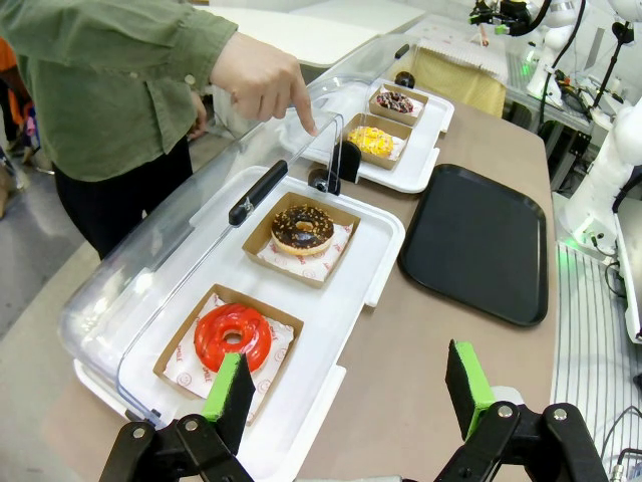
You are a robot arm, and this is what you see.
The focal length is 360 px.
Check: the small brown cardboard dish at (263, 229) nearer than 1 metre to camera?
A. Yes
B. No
A
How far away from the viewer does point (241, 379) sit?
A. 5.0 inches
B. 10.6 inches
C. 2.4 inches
A
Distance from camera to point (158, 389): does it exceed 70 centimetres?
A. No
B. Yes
A
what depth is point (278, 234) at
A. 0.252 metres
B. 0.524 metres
B
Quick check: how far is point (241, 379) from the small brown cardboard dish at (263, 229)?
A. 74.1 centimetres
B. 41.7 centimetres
B
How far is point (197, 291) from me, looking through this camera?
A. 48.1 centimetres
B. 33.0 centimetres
A
